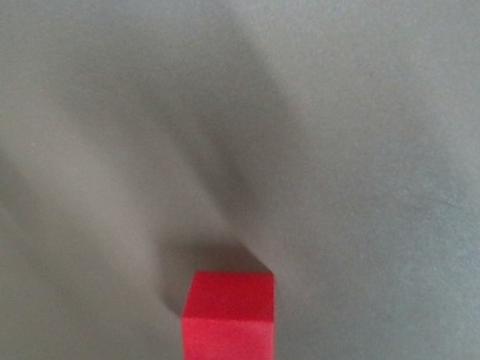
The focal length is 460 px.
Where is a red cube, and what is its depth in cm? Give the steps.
Location: (227, 321)
Edges: (182, 332), (273, 332)
Span in pixels = 273 - 182 = 91 px
Physical span ≈ 3.2 cm
Depth = focal length · physical span / span in pixels = 460 · 3.2 / 91 = 16.2 cm
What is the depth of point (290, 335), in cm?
19.6
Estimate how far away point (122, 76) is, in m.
0.16
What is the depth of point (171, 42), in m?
0.15
